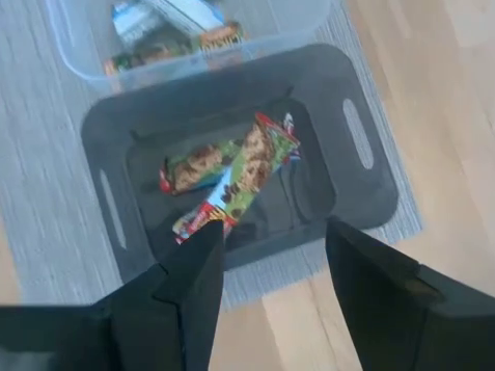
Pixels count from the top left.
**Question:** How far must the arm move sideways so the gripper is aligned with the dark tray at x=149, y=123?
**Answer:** 8.5 centimeters left

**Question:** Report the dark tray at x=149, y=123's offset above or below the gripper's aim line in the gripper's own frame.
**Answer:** 0.3 centimeters up

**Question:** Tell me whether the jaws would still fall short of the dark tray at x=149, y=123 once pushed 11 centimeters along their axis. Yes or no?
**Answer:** Yes

